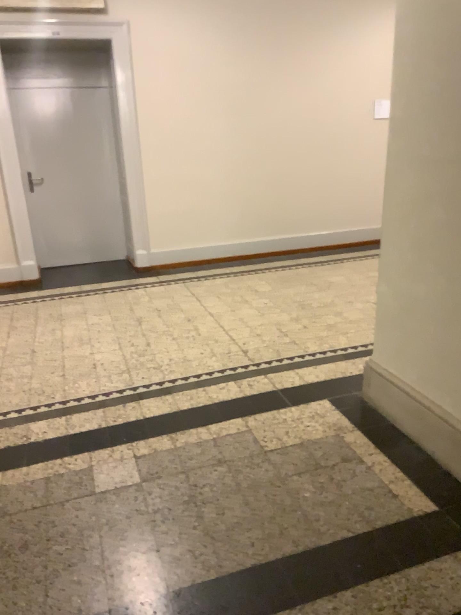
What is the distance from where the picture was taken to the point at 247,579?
176cm

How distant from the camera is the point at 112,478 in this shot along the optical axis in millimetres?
2287

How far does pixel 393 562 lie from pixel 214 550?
0.65 metres

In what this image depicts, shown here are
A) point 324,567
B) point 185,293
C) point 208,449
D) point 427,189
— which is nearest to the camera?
point 324,567

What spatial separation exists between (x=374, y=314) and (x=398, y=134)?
953 millimetres

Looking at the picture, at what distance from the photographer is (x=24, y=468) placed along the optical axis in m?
2.38

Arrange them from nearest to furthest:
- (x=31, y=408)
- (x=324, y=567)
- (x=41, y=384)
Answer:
(x=324, y=567) → (x=31, y=408) → (x=41, y=384)

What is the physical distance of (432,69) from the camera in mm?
2078

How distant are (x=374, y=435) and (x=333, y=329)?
4.61ft

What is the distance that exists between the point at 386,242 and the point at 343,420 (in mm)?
953

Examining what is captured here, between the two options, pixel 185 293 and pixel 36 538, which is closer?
pixel 36 538

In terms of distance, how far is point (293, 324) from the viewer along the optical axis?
397cm

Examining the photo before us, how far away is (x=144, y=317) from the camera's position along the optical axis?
4266 mm

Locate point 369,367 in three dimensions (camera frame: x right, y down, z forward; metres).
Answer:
(0.78, 0.37, 2.82)

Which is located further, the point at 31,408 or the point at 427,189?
the point at 31,408

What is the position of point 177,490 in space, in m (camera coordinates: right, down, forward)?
(-0.23, 0.83, 2.20)

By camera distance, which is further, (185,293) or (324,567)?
(185,293)

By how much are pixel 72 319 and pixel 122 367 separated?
115 cm

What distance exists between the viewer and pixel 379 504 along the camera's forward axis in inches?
81.7

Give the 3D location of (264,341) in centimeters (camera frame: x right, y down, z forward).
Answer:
(25, 29, 368)

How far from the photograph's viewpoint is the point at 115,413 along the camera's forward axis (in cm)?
282

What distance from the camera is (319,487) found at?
2.18m

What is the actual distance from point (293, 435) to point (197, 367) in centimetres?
95
